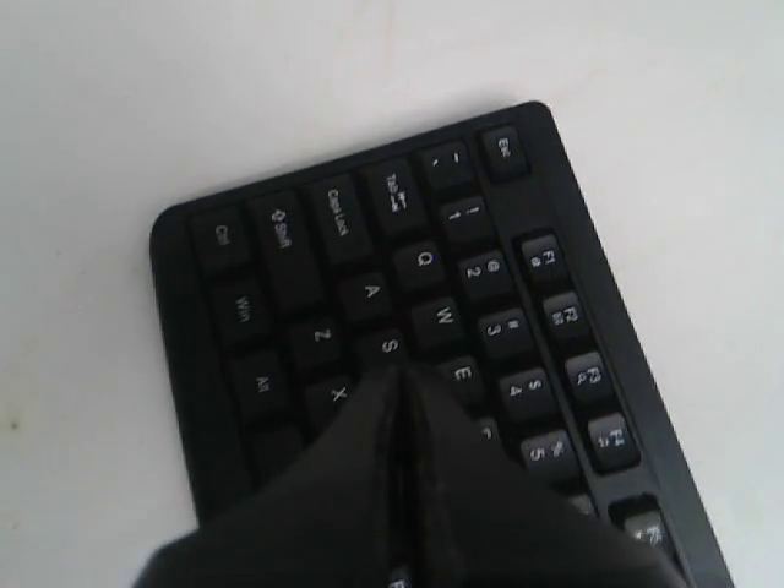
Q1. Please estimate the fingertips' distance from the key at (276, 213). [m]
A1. 0.097 m, roughly.

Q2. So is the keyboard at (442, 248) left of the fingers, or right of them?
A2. Hmm, right.

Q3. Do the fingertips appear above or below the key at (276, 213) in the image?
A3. The fingertips appear below the key at (276, 213) in the image.

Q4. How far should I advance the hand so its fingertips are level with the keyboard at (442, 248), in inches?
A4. 3.1 in in the pointing direction.

